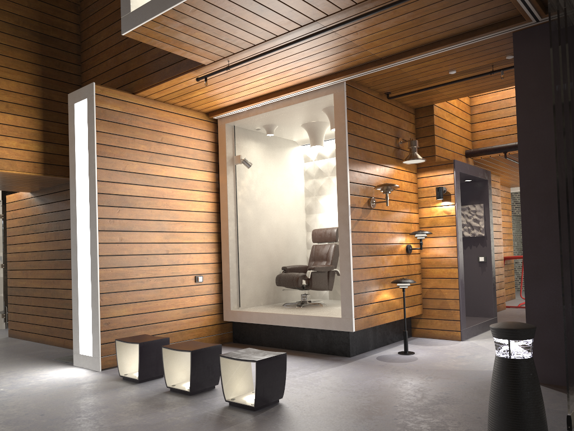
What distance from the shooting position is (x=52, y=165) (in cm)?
614

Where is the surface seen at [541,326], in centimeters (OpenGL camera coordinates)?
(218, -74, -425)

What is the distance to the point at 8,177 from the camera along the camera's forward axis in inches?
238

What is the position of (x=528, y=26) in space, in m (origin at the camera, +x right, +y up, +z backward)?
(2.01, 1.78, -4.12)

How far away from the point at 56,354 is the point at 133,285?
1.68 metres

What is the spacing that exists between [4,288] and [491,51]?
9.35 meters

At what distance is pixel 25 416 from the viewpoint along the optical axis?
3800 mm

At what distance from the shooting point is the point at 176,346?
4405 millimetres

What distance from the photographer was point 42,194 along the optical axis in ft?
23.6

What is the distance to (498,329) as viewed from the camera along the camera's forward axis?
10.1 feet

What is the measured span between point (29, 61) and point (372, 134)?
165 inches

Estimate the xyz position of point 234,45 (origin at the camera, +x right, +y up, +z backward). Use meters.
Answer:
(-0.48, 1.75, -4.47)

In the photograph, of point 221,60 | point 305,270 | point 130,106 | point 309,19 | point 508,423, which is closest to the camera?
point 508,423

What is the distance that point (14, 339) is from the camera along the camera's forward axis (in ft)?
25.0

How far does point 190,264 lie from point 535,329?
4.23m

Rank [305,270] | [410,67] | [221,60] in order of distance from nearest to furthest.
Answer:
[221,60] < [410,67] < [305,270]

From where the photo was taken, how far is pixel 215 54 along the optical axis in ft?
15.3

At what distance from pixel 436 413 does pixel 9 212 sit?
723 cm

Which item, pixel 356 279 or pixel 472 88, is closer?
pixel 356 279

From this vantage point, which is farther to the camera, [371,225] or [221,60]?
[371,225]

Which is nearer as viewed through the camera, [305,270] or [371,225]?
[371,225]

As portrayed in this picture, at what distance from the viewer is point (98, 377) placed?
16.4 feet

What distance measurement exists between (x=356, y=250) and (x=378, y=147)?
1347 mm
